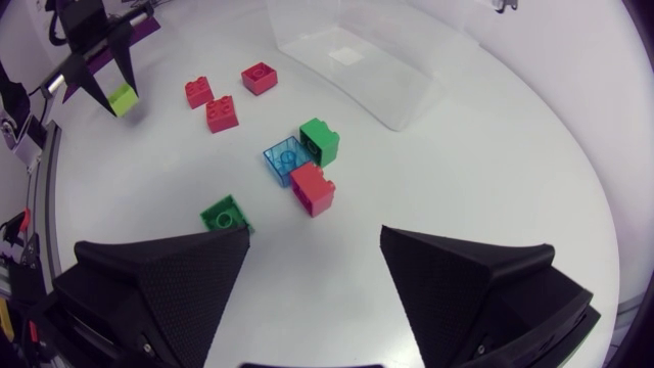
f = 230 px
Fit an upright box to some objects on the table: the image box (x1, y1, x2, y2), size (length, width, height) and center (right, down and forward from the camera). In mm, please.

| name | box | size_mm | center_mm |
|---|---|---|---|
| red toy brick | [290, 163, 335, 218] | [33, 23, 32] | [-12, 7, 186] |
| red toy brick | [206, 96, 238, 133] | [31, 30, 23] | [-112, -73, 224] |

